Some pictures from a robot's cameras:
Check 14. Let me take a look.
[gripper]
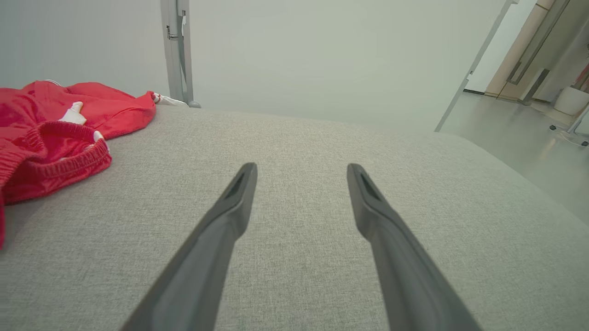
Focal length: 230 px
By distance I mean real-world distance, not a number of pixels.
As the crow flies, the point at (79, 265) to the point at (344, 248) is 216 millimeters.
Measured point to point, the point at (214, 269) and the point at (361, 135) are 411 millimeters apart.
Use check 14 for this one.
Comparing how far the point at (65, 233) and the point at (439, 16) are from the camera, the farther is the point at (439, 16).
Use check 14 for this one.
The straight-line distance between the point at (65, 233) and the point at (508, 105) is 4398 millimeters.
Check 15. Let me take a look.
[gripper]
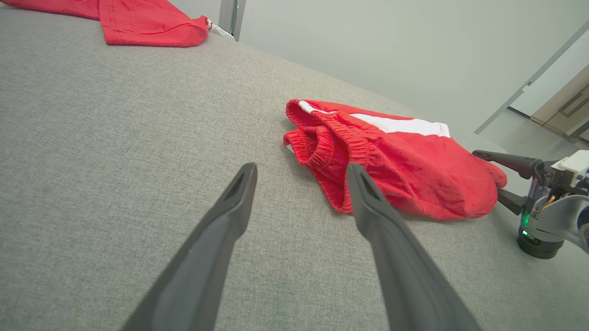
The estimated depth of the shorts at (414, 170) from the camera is 196 millimeters.
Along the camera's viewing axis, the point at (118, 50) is 248 millimeters out.
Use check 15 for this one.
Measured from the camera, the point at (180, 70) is 257 millimeters away.
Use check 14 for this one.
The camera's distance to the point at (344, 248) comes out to 214 millimeters.
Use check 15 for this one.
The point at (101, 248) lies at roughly 135 millimeters from the camera.
